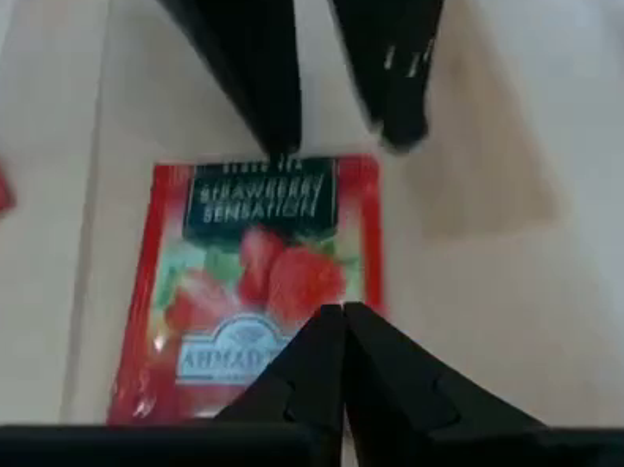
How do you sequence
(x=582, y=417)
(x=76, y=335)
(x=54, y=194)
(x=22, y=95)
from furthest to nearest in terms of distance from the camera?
(x=22, y=95) > (x=54, y=194) > (x=76, y=335) > (x=582, y=417)

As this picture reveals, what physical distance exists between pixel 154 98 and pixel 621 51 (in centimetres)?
14.6

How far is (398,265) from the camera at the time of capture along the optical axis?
0.423 feet

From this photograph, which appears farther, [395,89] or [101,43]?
[101,43]

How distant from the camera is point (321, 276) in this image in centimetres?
12.8

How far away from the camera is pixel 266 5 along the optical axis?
13.7 cm

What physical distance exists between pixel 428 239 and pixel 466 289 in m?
0.016

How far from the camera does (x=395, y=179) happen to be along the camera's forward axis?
5.58 inches

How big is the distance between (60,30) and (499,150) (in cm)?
16.7

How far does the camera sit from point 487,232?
0.428 feet

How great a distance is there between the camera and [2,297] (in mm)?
139

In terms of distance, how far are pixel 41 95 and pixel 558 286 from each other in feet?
0.573

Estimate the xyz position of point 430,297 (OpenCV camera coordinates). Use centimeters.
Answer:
(2.8, 1.5, 12.4)

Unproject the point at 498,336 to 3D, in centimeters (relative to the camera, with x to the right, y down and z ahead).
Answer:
(4.3, 2.4, 11.7)

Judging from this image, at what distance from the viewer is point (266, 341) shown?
12.1 cm

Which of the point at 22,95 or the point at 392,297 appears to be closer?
the point at 392,297

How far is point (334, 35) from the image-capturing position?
0.568 ft

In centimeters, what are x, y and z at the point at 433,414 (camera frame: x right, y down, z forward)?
(1.5, 2.2, 6.2)

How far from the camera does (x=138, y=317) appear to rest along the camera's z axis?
0.424 feet

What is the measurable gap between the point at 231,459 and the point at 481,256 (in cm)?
10.5

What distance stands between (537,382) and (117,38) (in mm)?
177

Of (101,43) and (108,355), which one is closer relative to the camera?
(108,355)

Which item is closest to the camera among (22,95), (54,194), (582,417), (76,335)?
(582,417)
